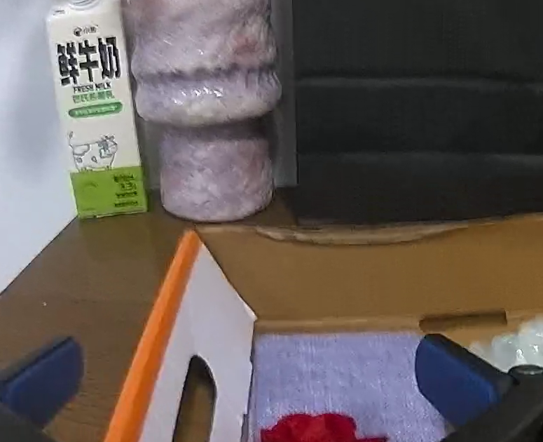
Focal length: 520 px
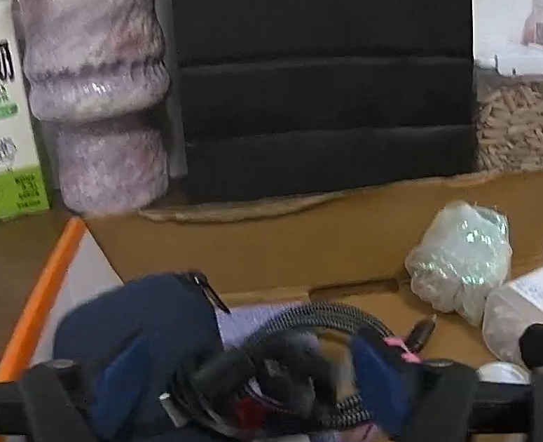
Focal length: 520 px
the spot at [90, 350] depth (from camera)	0.188 m
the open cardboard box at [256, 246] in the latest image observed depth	0.315 m
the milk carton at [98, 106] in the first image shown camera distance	0.464 m
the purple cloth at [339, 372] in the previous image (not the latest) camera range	0.272 m
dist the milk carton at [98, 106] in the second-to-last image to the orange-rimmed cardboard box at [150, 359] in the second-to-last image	0.334 m
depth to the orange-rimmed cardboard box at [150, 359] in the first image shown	0.194 m
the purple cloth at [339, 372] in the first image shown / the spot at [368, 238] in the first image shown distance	0.077 m
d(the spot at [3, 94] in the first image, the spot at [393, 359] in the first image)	0.549 m
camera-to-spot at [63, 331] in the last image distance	0.201 m
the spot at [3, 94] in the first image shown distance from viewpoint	0.576 m
